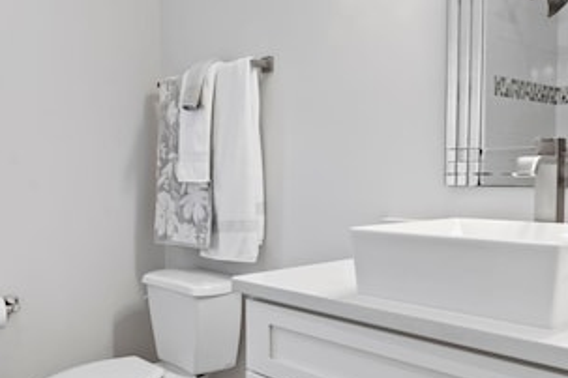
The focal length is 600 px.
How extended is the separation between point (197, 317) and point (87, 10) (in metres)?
1.24

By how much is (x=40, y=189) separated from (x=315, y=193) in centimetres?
104

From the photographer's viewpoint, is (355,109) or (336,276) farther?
(355,109)

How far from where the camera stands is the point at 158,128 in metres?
2.42

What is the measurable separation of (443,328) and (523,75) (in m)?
0.75

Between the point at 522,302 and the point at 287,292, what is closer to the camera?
the point at 522,302

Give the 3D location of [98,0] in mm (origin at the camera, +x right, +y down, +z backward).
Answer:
(-721, -725, -2329)

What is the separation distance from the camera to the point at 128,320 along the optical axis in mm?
2422

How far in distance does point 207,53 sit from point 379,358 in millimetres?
1526

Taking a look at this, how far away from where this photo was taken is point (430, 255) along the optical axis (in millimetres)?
999

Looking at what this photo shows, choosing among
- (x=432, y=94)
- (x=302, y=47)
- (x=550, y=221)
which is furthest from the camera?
(x=302, y=47)

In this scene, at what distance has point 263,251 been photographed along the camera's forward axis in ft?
6.79

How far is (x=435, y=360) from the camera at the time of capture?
96 centimetres

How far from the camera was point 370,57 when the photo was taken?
171 centimetres

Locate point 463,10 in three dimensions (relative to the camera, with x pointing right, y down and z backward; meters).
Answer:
(0.43, -0.43, -1.50)

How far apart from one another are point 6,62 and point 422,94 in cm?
144

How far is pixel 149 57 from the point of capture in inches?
97.8

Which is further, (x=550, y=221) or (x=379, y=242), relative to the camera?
(x=550, y=221)

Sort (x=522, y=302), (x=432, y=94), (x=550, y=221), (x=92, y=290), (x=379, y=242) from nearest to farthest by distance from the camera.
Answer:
(x=522, y=302)
(x=379, y=242)
(x=550, y=221)
(x=432, y=94)
(x=92, y=290)

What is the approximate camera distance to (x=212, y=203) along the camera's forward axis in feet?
6.81

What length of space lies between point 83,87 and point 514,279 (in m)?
1.85

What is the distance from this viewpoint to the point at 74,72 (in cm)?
226

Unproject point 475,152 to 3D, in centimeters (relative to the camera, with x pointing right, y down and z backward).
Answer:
(46, -9, -149)
